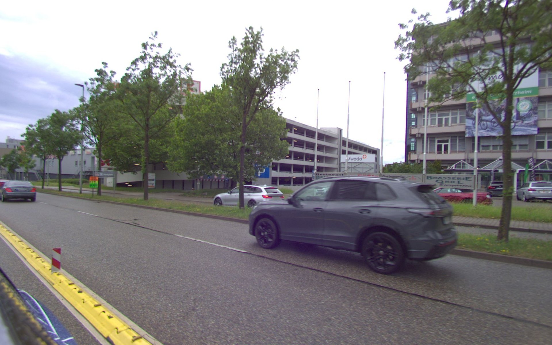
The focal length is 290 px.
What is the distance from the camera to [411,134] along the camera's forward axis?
4874 cm

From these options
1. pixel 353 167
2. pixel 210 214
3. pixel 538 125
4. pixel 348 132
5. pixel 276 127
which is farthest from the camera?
pixel 353 167

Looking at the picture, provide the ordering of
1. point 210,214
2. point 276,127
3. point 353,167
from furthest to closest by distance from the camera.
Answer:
point 353,167 > point 276,127 > point 210,214

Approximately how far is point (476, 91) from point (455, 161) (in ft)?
148

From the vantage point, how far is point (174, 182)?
49.1m

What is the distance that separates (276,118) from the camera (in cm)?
3161

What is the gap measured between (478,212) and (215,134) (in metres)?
26.4

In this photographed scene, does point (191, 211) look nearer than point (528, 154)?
Yes

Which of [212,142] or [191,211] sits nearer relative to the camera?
[191,211]

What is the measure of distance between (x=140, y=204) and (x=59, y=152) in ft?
69.8

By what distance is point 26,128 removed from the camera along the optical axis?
29978mm

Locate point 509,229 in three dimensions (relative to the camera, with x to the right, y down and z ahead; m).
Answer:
(3.21, 0.76, 3.87)

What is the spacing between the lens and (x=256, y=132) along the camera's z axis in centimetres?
2689

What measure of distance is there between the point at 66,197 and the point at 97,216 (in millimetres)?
18614

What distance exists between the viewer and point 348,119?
18443mm

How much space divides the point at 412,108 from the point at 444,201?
1964 inches

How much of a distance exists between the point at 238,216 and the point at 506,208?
9.08m

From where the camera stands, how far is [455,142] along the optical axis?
150ft

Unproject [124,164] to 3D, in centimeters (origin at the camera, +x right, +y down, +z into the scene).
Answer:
(-2048, -89, 3997)

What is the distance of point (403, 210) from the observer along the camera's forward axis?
4.66 meters

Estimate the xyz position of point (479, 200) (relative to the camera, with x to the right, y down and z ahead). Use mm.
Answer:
(3019, 413, 4168)

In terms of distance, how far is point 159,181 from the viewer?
147ft

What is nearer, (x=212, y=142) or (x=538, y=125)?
(x=212, y=142)
